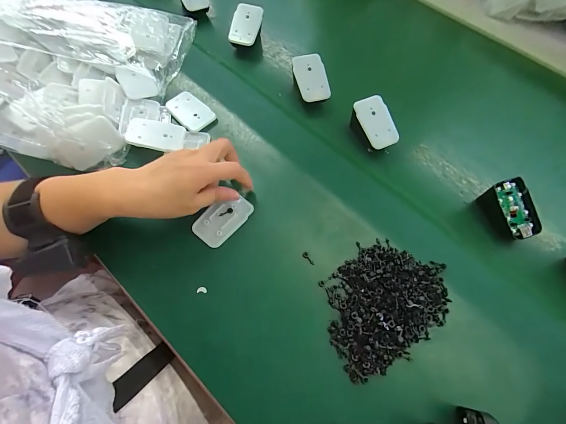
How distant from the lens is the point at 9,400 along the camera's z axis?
16.9 cm

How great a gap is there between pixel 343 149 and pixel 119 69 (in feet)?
1.070

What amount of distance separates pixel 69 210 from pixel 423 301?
0.365 metres

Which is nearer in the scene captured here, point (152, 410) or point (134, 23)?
point (152, 410)

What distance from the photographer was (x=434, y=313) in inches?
11.86

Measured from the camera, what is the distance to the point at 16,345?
0.658 feet

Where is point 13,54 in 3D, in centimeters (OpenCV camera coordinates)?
(-33.9, -19.9, 36.5)

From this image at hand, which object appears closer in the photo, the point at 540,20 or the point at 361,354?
the point at 361,354

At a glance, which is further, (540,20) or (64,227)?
(540,20)

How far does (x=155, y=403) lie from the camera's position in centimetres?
28.3

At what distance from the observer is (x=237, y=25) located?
441mm

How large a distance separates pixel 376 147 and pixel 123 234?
33.5 cm

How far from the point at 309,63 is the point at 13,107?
1.231 feet

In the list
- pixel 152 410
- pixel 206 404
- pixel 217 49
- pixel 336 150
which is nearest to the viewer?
pixel 152 410

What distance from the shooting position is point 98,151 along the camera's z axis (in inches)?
13.89

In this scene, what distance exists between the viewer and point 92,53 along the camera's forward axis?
1.253ft

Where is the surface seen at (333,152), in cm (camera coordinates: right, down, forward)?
(6.9, -8.2, 39.9)

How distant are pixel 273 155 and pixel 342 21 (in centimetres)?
52.7

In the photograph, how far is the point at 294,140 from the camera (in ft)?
1.406

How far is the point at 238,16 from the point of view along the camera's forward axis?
1.462 feet

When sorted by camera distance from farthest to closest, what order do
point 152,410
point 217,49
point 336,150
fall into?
point 217,49 > point 336,150 > point 152,410

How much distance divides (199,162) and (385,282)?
229 millimetres

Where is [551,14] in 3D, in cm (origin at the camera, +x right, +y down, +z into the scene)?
(43.4, -31.9, 46.7)
